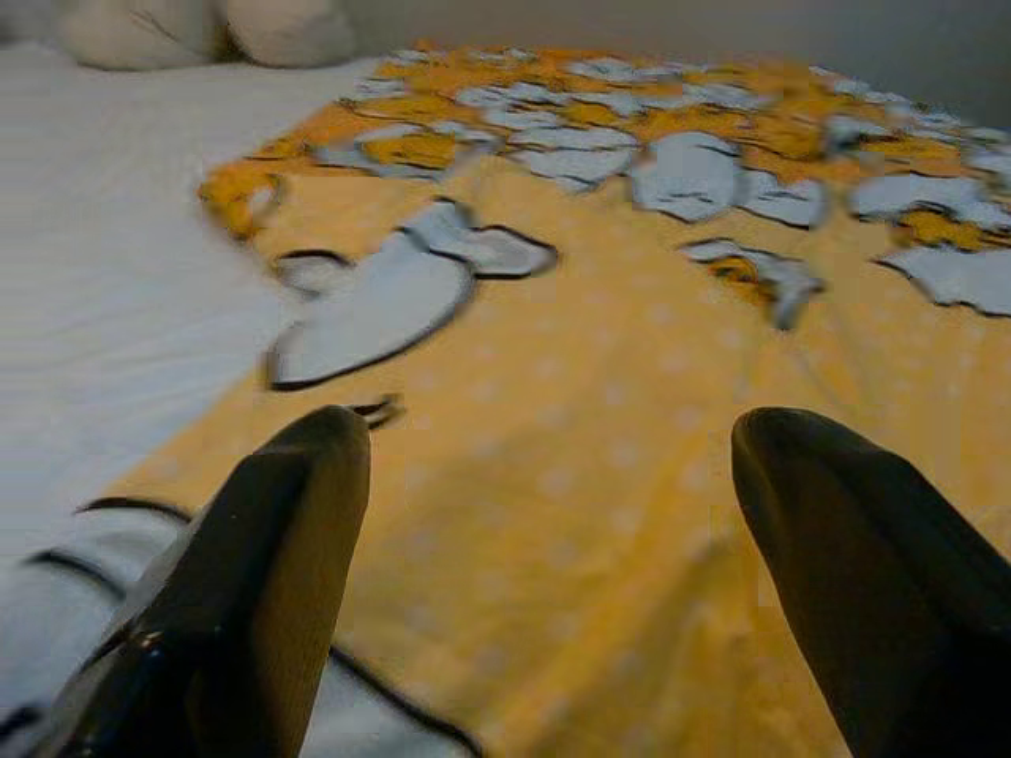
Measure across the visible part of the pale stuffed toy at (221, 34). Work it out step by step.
Real size ≈ 48.9 cm
Endpoints: (60, 34), (353, 34)
Size in pixels = 353 − 60 = 293 px
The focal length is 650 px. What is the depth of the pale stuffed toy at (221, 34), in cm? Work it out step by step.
Distance from the camera = focal length × real size ÷ size in pixels = 650 × 48.9 ÷ 293 = 108.5 cm
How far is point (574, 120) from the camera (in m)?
0.775
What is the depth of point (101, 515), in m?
0.237
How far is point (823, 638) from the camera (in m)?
0.078
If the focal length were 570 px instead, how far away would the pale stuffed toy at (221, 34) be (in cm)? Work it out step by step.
Distance from the camera = focal length × real size ÷ size in pixels = 570 × 48.9 ÷ 293 = 95.1 cm
